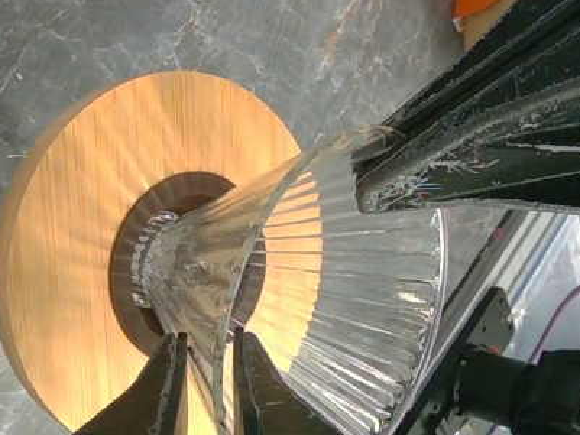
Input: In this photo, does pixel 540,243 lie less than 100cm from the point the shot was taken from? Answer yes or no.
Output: yes
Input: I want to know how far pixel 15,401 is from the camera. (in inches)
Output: 11.7in from the camera.
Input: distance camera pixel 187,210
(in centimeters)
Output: Approximately 18.8cm.
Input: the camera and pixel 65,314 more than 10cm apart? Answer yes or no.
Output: yes
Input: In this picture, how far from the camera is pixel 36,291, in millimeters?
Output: I'd estimate 156mm.
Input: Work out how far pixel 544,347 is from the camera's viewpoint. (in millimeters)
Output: About 745mm from the camera.
